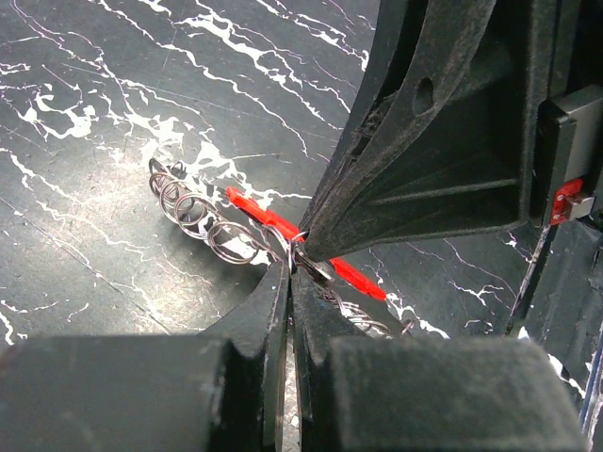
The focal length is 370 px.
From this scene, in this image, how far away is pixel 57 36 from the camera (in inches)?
9.94

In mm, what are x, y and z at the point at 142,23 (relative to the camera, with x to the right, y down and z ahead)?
(-113, -153, 272)

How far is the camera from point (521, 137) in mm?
100

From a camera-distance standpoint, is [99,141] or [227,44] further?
[227,44]

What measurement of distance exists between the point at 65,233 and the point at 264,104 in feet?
0.52

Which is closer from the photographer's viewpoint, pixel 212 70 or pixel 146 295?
pixel 146 295

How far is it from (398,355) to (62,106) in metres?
0.28

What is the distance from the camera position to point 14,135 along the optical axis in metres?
0.22

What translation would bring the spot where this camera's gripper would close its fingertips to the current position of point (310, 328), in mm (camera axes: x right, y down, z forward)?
(5, 4, -66)

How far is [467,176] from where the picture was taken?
12.0cm

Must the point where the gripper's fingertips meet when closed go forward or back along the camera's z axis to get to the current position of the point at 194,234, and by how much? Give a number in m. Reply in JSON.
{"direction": "forward", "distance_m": 0.076}

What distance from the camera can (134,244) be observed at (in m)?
0.22

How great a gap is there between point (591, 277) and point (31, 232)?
40.3cm

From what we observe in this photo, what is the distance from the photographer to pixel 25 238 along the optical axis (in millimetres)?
207

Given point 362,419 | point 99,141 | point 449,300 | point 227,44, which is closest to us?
point 362,419

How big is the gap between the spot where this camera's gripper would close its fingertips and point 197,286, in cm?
9.2

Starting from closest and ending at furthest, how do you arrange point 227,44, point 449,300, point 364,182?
point 364,182, point 449,300, point 227,44

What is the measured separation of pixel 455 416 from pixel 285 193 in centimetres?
22.9

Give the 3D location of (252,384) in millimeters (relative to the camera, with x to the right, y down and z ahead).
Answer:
(-5, 20, 47)

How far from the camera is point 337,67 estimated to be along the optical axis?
303 millimetres

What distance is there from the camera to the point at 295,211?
25.1cm

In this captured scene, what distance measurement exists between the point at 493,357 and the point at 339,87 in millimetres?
293

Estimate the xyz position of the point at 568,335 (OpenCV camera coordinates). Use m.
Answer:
(0.206, 0.081, 0.275)

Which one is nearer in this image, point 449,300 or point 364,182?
point 364,182

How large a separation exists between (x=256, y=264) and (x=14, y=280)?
133mm

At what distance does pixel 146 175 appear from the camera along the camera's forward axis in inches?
9.26

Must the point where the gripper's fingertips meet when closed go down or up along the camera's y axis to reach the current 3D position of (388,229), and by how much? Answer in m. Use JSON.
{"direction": "up", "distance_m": 0.019}
